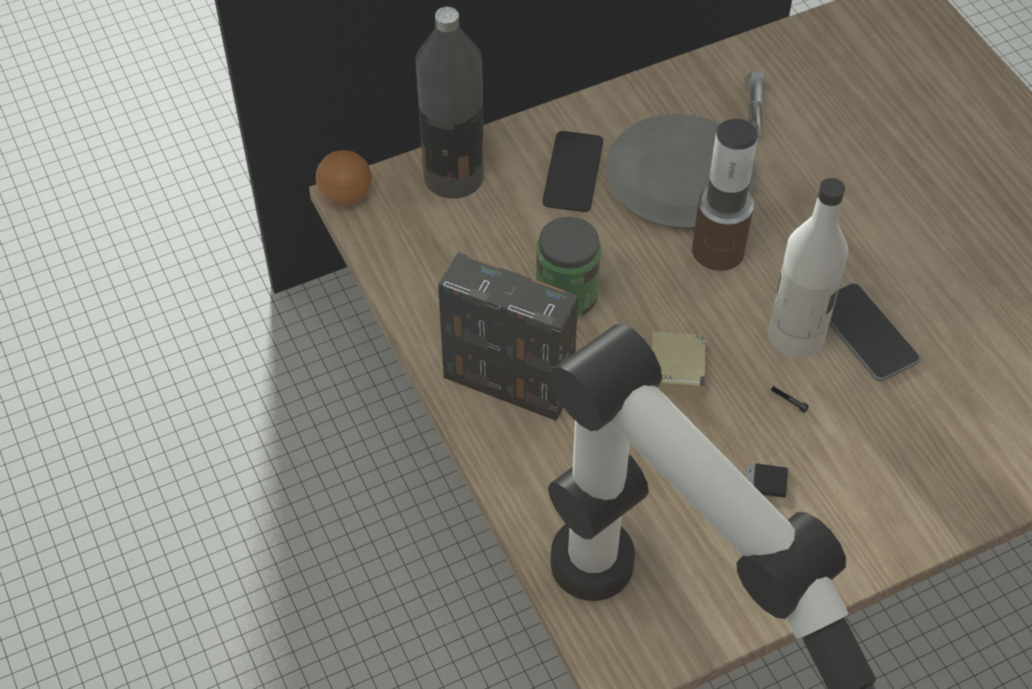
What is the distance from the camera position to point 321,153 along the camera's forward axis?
9.106ft

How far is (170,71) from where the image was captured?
3339 millimetres

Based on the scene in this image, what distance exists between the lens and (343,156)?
227.4cm

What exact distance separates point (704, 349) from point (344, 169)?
0.560 m

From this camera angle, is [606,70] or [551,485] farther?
[606,70]

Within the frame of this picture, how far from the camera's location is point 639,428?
1.639m

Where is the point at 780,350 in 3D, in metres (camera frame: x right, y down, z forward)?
(0.352, 0.008, 2.167)

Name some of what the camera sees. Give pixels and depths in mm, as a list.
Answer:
- bottle [451,109]: 2174 mm

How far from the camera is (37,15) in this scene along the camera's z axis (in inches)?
135.12

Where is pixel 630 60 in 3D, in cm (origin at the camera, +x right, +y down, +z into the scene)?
(20.8, -51.6, 296.1)

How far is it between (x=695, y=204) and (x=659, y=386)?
329 mm

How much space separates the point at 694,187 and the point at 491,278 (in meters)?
0.473

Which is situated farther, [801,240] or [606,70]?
[606,70]

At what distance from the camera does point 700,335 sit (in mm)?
2150

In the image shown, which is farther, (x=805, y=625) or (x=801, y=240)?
(x=801, y=240)

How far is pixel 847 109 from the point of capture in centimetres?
242.6

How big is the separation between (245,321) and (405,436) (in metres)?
0.390

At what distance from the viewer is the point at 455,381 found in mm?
2137
